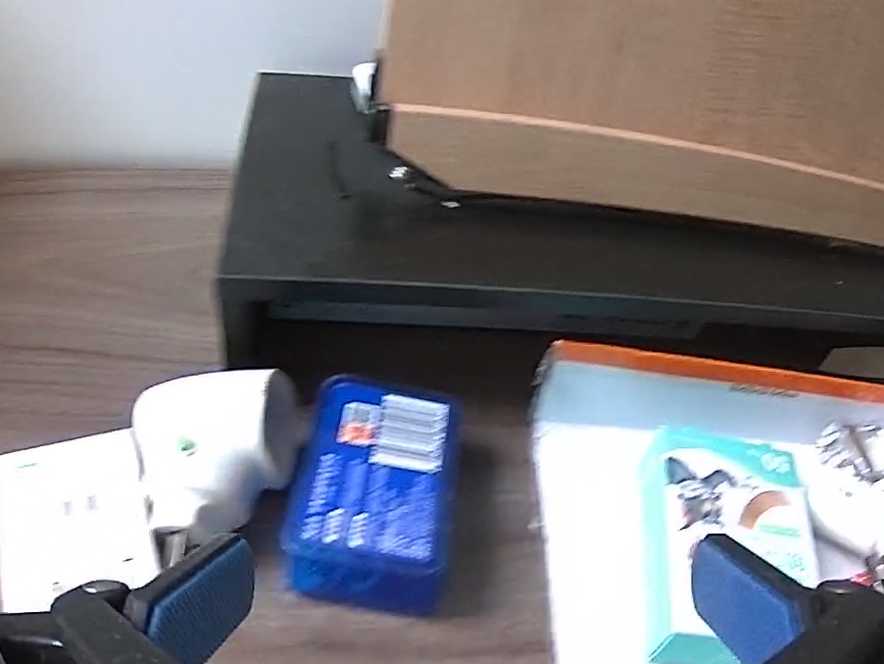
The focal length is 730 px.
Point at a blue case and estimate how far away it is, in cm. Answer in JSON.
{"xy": [367, 527], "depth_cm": 25.5}
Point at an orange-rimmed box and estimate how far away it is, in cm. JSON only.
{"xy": [606, 402], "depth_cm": 33.7}
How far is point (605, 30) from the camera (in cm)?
30.5
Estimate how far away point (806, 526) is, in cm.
29.1
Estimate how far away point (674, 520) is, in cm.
28.1
